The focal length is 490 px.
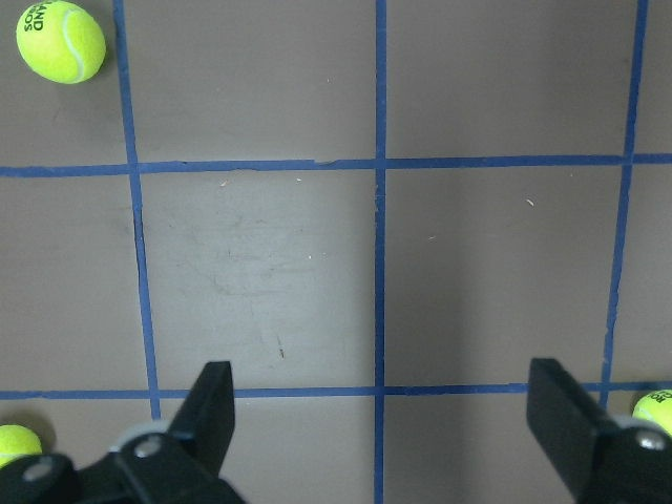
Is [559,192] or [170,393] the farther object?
[170,393]

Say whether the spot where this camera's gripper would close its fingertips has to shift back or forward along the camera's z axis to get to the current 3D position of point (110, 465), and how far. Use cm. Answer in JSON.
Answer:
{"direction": "back", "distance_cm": 6.3}

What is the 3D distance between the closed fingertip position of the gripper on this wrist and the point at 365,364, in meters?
0.367

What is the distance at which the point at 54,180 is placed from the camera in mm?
477

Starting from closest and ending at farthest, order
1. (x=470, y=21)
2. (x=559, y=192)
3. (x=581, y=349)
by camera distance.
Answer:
(x=470, y=21) < (x=559, y=192) < (x=581, y=349)

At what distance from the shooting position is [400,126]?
468 mm

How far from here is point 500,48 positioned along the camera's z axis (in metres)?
0.455

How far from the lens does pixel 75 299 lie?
50.1 cm

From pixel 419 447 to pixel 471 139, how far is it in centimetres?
33.1

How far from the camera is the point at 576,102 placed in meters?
0.464

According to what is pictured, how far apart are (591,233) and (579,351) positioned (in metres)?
0.125

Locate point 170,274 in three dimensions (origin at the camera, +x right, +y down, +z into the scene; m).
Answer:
(-0.176, 0.024, 0.496)

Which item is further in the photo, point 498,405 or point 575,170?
point 498,405

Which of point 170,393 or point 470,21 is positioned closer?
point 470,21

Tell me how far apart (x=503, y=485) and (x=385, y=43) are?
0.483 meters

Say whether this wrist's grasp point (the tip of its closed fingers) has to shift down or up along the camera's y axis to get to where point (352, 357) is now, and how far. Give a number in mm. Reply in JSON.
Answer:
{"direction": "down", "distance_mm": 74}

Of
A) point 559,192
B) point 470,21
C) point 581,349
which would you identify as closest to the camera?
point 470,21

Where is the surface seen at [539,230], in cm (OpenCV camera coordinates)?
(19.3, -2.0, 48.9)

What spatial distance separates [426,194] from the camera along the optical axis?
18.94 inches

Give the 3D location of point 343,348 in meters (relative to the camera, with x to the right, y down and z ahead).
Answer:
(-0.001, 0.102, 0.513)

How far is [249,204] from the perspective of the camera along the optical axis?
0.482 m

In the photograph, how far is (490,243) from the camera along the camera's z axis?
49.1 cm

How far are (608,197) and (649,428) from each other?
1.424 ft

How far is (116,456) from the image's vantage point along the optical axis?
96 millimetres

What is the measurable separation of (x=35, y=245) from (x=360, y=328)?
337mm

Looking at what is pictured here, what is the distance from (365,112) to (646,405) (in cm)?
40.6

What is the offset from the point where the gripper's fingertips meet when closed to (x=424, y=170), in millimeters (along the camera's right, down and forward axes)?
(66, -116, 317)
